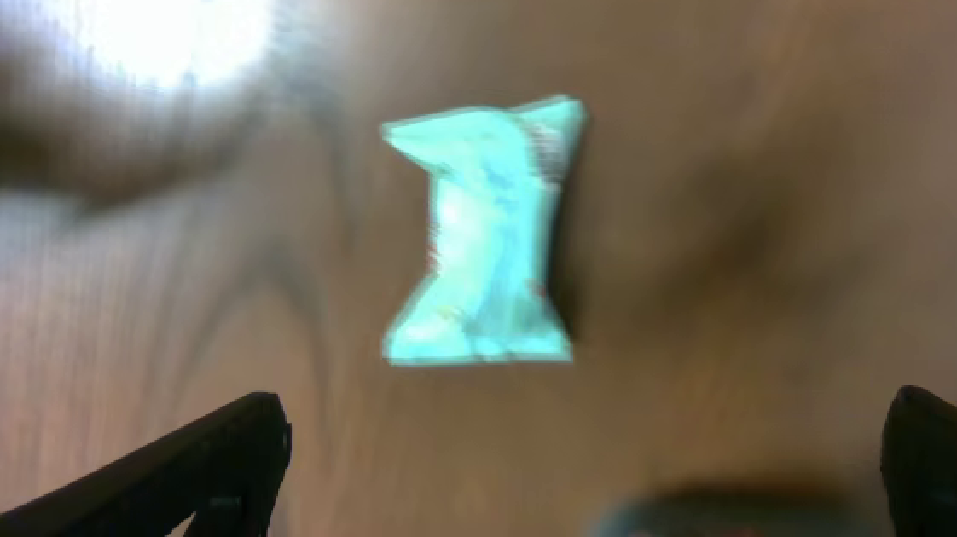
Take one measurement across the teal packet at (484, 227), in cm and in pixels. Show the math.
Actual size ≈ 11.5 cm
Edges: (484, 108), (484, 360)
Size in pixels = 360 − 108 = 252 px
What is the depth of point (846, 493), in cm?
35.0
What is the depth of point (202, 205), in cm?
24.9
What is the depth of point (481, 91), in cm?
25.8
